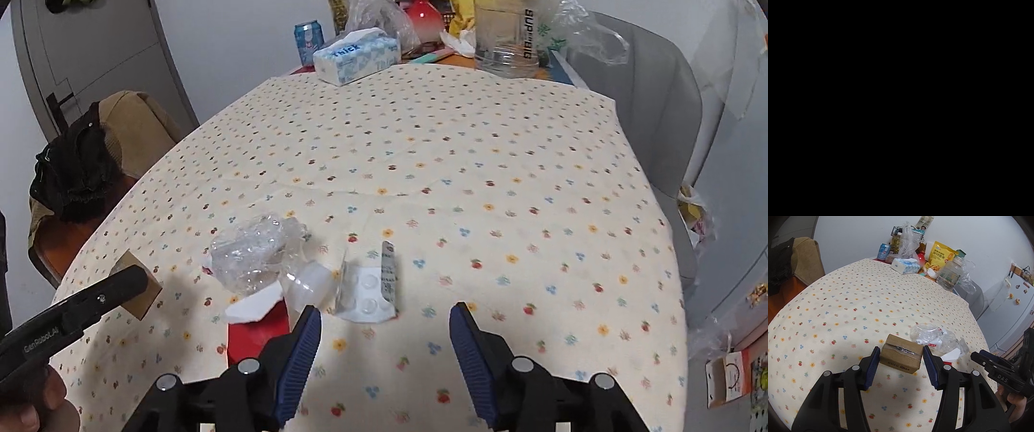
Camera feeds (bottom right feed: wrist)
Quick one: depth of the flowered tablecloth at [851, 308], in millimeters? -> 198 millimeters
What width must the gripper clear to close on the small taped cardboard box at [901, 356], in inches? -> 1.8 inches
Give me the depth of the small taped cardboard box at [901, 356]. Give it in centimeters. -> 10.6 centimeters
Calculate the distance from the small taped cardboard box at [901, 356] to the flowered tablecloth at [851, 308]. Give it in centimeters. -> 15.5 centimeters
